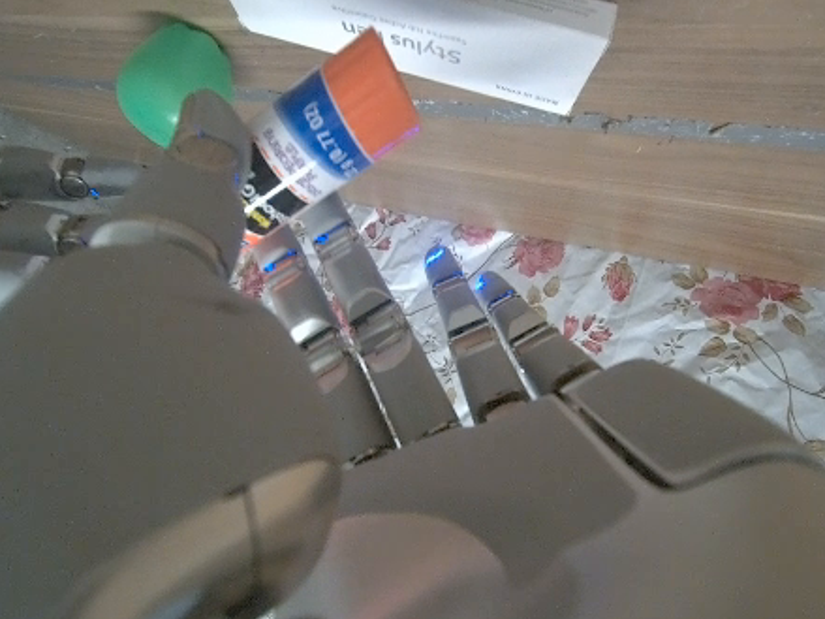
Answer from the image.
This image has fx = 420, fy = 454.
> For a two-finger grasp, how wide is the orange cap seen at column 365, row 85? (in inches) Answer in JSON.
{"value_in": 0.7}
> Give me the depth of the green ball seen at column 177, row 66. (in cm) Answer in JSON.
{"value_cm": 26.6}
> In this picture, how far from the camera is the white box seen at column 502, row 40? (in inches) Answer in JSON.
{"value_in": 7.6}
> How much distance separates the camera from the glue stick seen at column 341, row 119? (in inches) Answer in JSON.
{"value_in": 4.2}
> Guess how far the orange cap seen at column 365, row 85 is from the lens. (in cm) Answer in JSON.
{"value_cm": 10.5}
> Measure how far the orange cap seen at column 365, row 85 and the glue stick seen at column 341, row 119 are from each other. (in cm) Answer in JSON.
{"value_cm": 1.0}
